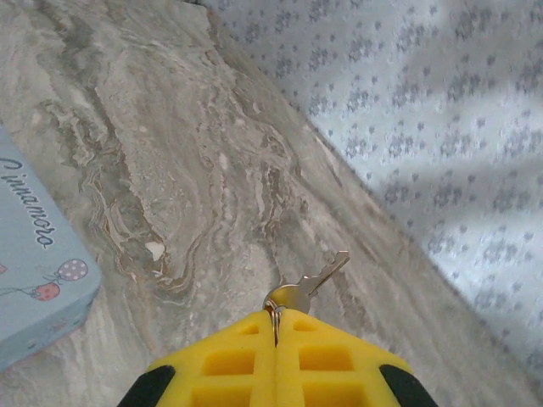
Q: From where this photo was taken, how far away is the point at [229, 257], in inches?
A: 14.9
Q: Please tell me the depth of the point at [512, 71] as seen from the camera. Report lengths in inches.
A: 16.8
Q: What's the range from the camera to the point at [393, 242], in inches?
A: 22.0
